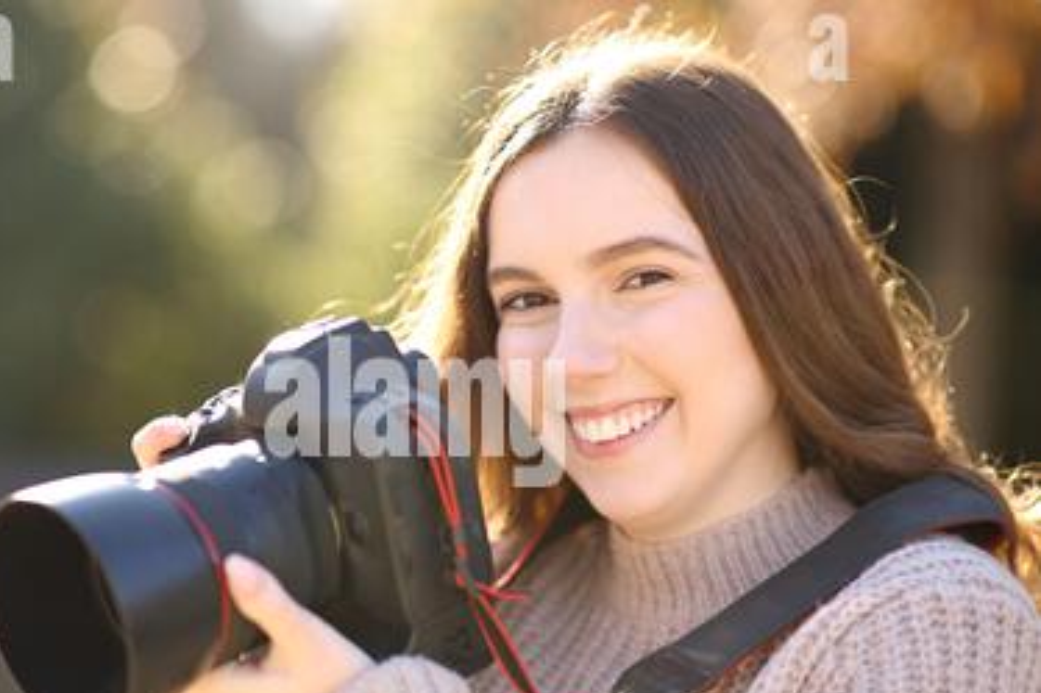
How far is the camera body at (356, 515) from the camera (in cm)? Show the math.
Opposite edges: (362, 318), (362, 650)
Physical size ≈ 14.5 cm
Size in pixels = 650 - 318 = 332 px
Focal length ≈ 4030 px
Depth = focal length × physical size / size in pixels = 4030 × 14.5 / 332 = 176.0 cm
